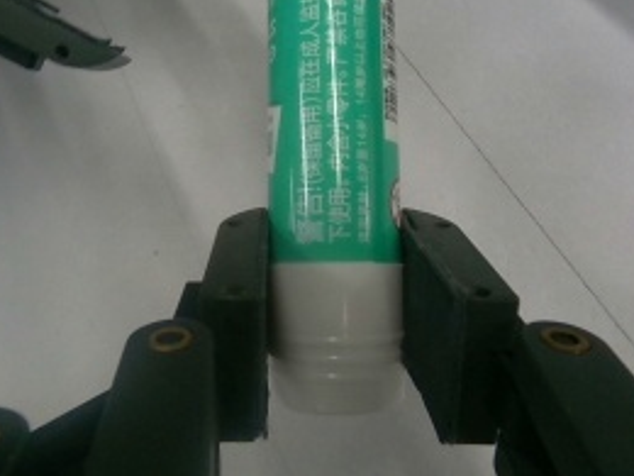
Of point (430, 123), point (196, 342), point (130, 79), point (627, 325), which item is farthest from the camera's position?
point (130, 79)

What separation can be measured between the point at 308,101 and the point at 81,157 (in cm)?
15.0

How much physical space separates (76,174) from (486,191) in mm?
147

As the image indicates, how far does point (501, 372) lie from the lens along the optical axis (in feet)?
0.23

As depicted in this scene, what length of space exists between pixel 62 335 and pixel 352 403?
132 mm

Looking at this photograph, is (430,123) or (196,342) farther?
(430,123)

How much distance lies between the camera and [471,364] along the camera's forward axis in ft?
0.23

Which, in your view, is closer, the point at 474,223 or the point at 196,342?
the point at 196,342

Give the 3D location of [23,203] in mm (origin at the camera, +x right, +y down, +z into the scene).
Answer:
(-115, -13, 200)

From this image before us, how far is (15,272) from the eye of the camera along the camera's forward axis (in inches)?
7.47

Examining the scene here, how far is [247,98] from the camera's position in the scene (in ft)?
0.61

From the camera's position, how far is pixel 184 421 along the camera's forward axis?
5.3 centimetres

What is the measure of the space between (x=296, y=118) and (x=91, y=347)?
128 millimetres

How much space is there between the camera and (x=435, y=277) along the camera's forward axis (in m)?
0.08

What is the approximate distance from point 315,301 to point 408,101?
0.11 metres

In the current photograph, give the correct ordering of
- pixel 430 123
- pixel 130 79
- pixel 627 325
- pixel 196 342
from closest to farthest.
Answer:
pixel 196 342
pixel 627 325
pixel 430 123
pixel 130 79

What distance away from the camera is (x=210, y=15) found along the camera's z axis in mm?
205

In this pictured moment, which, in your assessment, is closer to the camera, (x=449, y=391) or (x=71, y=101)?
(x=449, y=391)

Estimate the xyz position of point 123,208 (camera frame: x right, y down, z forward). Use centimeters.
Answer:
(-7.0, -1.1, 18.6)

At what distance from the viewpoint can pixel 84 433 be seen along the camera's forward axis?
63mm

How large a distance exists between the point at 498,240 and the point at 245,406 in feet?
0.33

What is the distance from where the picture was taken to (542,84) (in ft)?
0.53

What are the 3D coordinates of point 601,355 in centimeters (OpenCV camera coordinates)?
(3.5, 1.4, 6.7)
